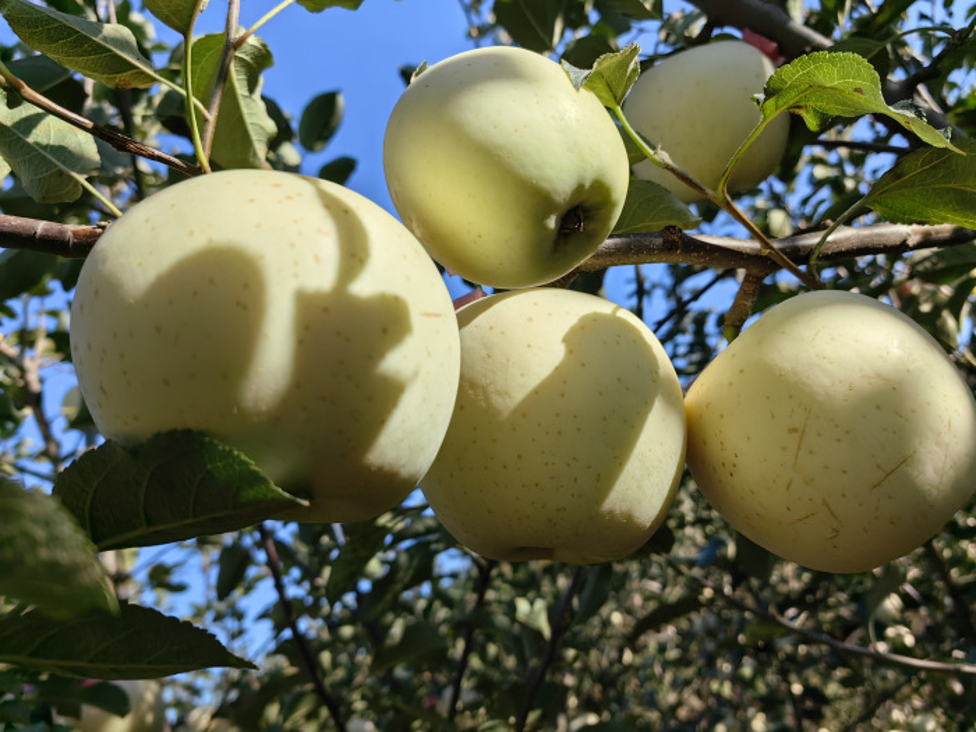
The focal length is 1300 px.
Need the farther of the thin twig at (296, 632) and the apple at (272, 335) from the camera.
The thin twig
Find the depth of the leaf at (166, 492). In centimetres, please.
Approximately 24.8 centimetres
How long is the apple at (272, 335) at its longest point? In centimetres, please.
Approximately 7.9 centimetres
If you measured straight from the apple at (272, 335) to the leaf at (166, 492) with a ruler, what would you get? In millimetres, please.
Approximately 36 millimetres
